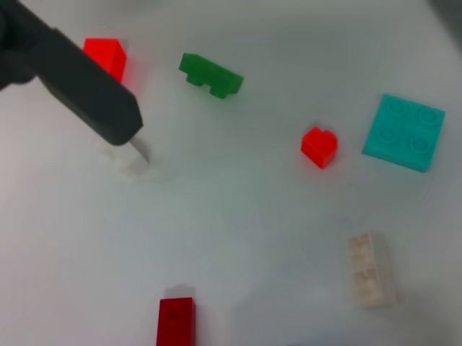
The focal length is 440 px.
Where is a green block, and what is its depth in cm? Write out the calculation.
Position in the image: (203, 71)
Endpoints: (181, 63), (238, 91)
Span in the image = √((238 - 181)² + (91 - 63)²) = 64 px
True span ≈ 3.4 cm
Distance from the camera = focal length × true span / span in the image = 440 × 3.4 / 64 = 23.4 cm
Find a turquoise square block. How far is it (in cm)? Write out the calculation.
Position in the image: (403, 137)
Endpoints: (395, 163), (414, 102)
Span in the image = √((414 - 395)² + (163 - 102)²) = 64 px
True span ≈ 3.3 cm
Distance from the camera = focal length × true span / span in the image = 440 × 3.3 / 64 = 22.7 cm
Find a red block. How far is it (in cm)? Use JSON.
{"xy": [106, 52], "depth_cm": 24.2}
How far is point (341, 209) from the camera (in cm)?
21.6
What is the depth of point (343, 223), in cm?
21.4
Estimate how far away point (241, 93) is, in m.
0.243
